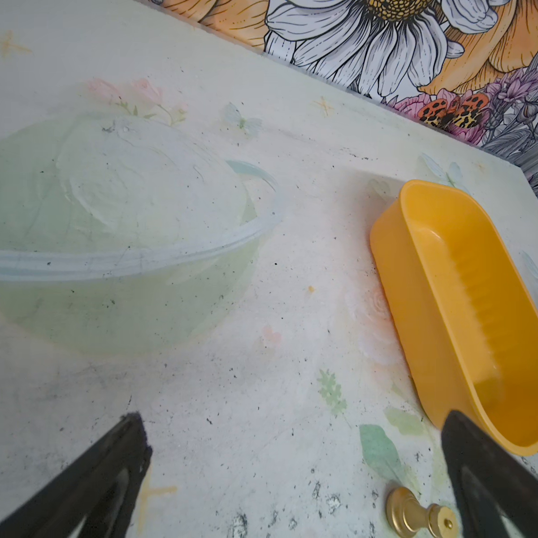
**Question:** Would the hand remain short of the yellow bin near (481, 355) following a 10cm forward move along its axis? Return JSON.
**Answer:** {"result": true}

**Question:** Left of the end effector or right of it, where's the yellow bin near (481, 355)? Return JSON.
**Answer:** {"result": "right"}

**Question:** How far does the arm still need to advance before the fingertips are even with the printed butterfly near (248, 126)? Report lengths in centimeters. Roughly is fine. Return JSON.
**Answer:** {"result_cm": 31}

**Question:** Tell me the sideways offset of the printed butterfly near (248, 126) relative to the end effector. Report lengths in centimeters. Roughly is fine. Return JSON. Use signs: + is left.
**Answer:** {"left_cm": 5}

